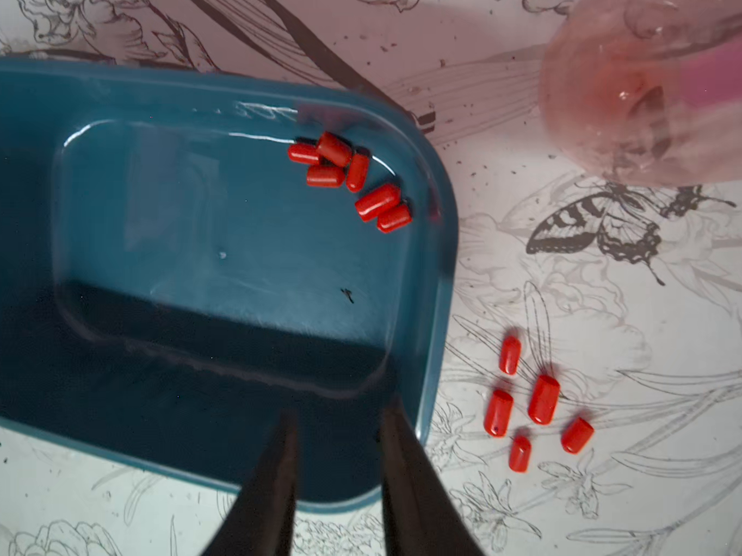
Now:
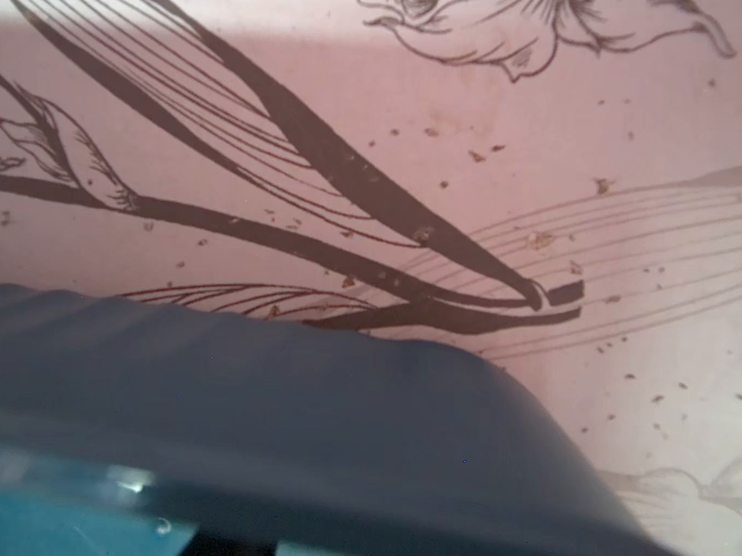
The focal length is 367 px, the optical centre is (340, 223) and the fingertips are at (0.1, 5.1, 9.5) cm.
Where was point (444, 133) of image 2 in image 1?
[369, 37]
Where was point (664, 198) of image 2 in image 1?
[471, 68]
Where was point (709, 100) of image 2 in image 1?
[490, 20]
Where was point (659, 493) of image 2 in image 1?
[476, 227]
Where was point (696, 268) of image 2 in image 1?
[488, 104]
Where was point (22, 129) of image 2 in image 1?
[167, 37]
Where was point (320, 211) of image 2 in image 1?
[309, 77]
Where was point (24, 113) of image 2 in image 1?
[169, 29]
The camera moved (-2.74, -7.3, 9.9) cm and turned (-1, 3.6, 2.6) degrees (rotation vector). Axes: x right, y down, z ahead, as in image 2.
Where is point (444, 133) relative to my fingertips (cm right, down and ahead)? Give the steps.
In image 1: (369, 37)
Lens distortion: small
With the camera's turn undone = (369, 37) rotated by (1, -3.6, -2.6) degrees = (337, 29)
Disparity in x = 337 - 444 = -107 px
Pixels from centre = 337 - 340 = -3 px
Depth = (focal length * move right - pixels from centre * move ahead) / disparity = (367 * (-2.74) - (-3) * 9.9) / (-107) = (-1005.58 - (-29.7)) / (-107) = -975.88 / (-107) = 9.1 cm
Right of the camera = (x - centre x) * depth / focal length = (444 - 340) * 9.1 / 367 = 2.6 cm
Down from the camera = (y - centre y) * depth / focal length = (133 - 223) * 9.1 / 367 = -2.2 cm
Offset = (right, down, depth) - fingertips = (2.6, -2.2, 9.1) - (0.1, 5.1, 9.5) = (2.5, -7.3, -0.4) cm
Is that point where the fingertips would close? no
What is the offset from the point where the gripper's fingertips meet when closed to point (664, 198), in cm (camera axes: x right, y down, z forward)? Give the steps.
In image 1: (471, 68)
Lens distortion: small
With the camera's turn undone = (471, 68) rotated by (1, -3.6, -2.6) degrees = (439, 58)
Disparity in x = 439 - 664 = -225 px
Pixels from centre = 439 - 340 = 99 px
Depth = (focal length * move right - pixels from centre * move ahead) / disparity = (367 * (-2.74) - 99 * 9.9) / (-225) = (-1005.58 - 980.1) / (-225) = -1985.68 / (-225) = 8.8 cm
Right of the camera = (x - centre x) * depth / focal length = (664 - 340) * 8.8 / 367 = 7.8 cm
Down from the camera = (y - centre y) * depth / focal length = (198 - 223) * 8.8 / 367 = -0.6 cm
Offset = (right, down, depth) - fingertips = (7.8, -0.6, 8.8) - (0.1, 5.1, 9.5) = (7.7, -5.7, -0.7) cm
Is that point where the fingertips would close? no
